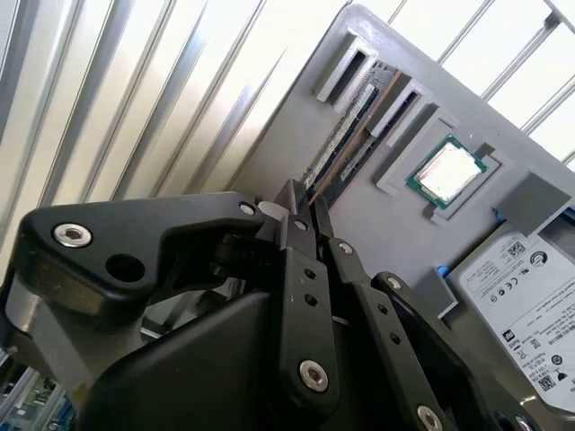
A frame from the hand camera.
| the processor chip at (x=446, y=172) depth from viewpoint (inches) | 9 |
